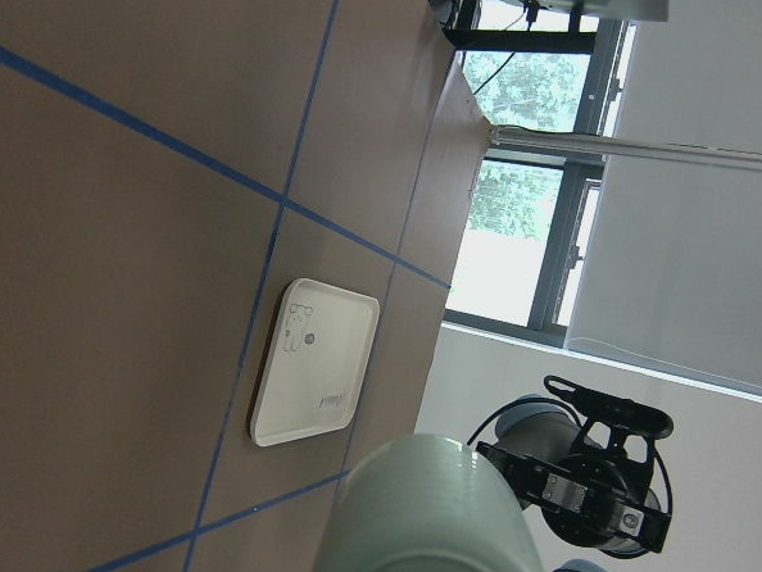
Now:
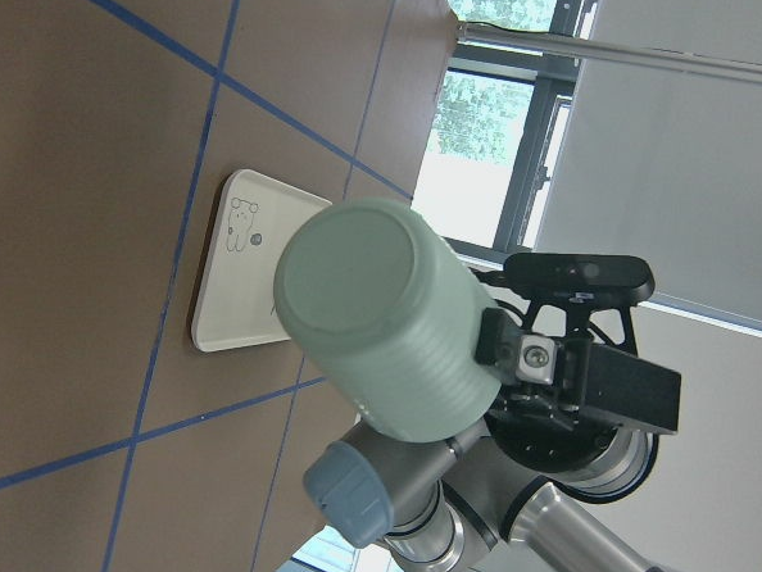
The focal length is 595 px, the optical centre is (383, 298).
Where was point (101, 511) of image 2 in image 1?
out of view
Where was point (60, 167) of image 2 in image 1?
[153, 293]
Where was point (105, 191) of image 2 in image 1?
[187, 310]
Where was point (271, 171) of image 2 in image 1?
[324, 276]
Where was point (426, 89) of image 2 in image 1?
[462, 187]
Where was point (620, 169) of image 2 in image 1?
[652, 250]
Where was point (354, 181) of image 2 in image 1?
[397, 277]
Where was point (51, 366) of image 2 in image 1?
[133, 467]
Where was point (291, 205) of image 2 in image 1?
[340, 305]
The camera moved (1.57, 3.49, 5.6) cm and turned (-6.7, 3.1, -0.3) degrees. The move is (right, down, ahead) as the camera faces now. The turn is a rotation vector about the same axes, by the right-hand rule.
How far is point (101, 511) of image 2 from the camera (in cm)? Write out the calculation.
In image 1: out of view, so can't triangulate
Depth by eye ≈ 63.2 cm
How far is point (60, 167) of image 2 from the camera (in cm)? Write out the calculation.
In image 1: (153, 293)
Lens distortion: small
Corrected for the turn = (153, 293) rotated by (6.7, -3.1, 0.3) degrees = (113, 221)
Disparity in y = 221 − 167 = 54 px
Pixels from centre = 221 − 298 = -77 px
Depth = (focal length × move down − pixels from centre × move ahead) / disparity = (595 × 3.49 − (-77) × 5.6) / 54 = (2076.55 − (-431.2)) / 54 = 2507.75 / 54 = 46.4 cm
